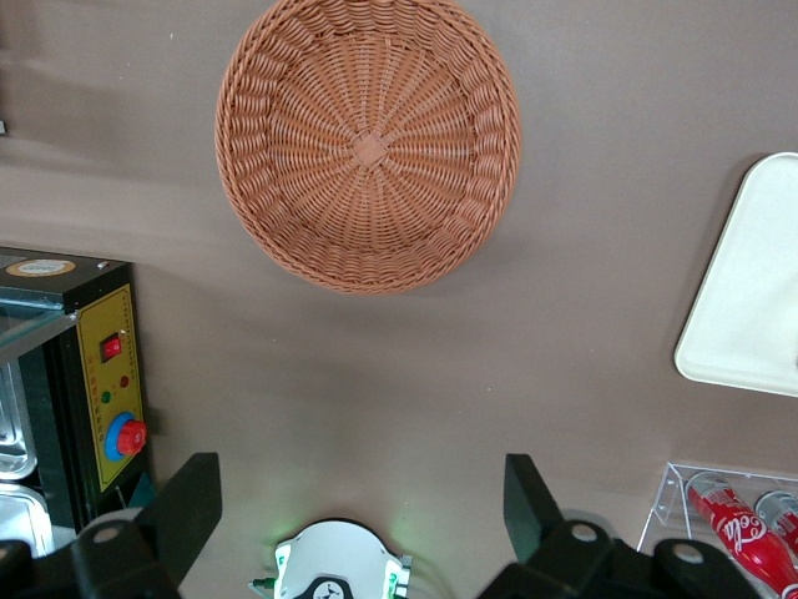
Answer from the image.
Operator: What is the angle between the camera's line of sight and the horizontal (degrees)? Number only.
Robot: 69
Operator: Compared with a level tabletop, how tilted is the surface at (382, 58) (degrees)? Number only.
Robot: 3
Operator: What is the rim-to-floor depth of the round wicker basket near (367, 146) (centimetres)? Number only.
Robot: 4.5
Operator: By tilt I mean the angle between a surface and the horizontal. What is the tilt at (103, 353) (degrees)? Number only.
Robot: 89
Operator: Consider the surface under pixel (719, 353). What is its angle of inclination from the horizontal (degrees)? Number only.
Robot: 0
